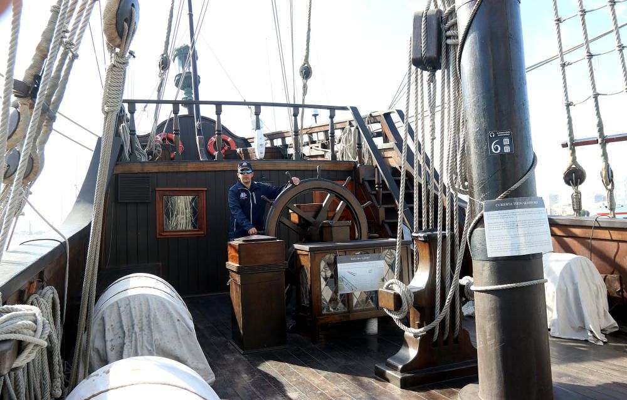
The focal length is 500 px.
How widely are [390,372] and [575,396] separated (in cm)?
84

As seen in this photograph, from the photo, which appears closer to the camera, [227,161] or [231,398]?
[231,398]

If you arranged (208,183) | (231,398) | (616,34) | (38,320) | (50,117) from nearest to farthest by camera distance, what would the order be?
(38,320) < (50,117) < (231,398) < (616,34) < (208,183)

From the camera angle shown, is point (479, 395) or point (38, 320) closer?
point (38, 320)

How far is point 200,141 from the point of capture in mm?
6363

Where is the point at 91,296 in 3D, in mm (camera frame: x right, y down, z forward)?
(-837, 365, 1875)

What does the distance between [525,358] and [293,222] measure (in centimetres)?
302

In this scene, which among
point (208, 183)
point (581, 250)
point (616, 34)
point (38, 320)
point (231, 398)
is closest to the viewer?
point (38, 320)

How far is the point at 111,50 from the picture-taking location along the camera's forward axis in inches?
67.9

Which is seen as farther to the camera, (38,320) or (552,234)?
(552,234)

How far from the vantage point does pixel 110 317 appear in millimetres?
2154

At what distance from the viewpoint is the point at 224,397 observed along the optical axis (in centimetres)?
244

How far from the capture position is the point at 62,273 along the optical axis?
2.53 m

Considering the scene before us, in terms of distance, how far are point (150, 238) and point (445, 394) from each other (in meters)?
3.70

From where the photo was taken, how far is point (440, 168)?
2.28 meters

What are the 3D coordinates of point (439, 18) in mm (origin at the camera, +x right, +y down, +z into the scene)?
(534, -773, 2109)

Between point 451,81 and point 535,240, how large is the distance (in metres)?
0.80

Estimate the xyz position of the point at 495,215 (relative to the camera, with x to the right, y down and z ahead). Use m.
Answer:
(0.66, 0.05, 1.80)

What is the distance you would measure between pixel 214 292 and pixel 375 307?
2330 mm

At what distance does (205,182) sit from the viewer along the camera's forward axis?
17.7 feet

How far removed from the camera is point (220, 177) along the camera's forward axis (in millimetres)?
5457

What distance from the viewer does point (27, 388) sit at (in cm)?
155

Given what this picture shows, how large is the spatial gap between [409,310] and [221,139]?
3954 millimetres
